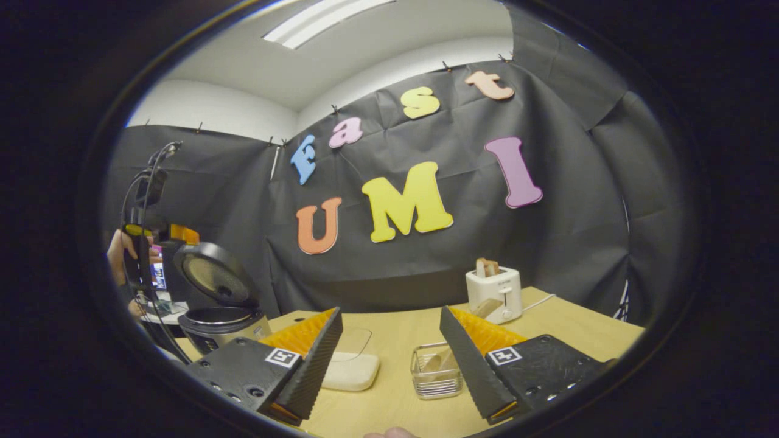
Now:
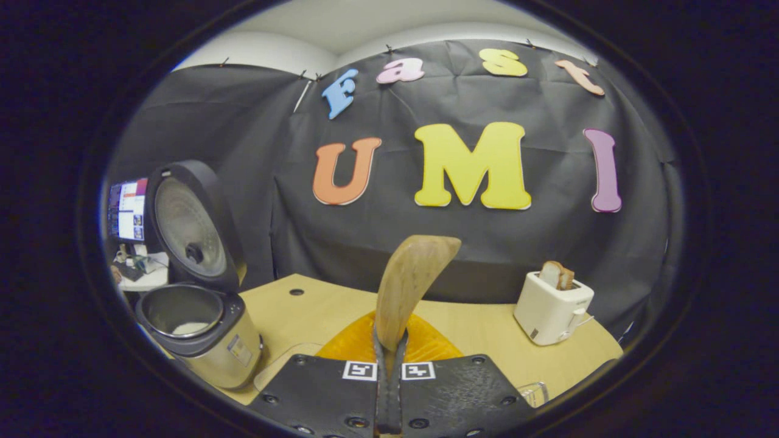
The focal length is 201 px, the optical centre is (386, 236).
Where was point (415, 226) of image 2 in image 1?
[376, 257]
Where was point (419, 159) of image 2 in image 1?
[368, 208]
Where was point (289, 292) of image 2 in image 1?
[294, 320]
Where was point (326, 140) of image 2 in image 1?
[301, 204]
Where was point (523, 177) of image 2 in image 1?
[442, 203]
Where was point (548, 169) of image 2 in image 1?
[462, 189]
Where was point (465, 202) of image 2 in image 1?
[405, 232]
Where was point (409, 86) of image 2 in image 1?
[353, 148]
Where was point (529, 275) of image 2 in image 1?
[467, 274]
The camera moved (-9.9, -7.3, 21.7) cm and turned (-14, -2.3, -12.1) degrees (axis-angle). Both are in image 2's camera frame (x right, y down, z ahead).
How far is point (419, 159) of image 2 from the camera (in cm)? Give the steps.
Match in image 1: (368, 208)
Lens distortion: too large to triangulate
Estimated depth ~ 61.3 cm
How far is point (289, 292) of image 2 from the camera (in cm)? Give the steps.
Match in image 1: (294, 320)
Lens distortion: too large to triangulate
Estimated depth ~ 62.7 cm
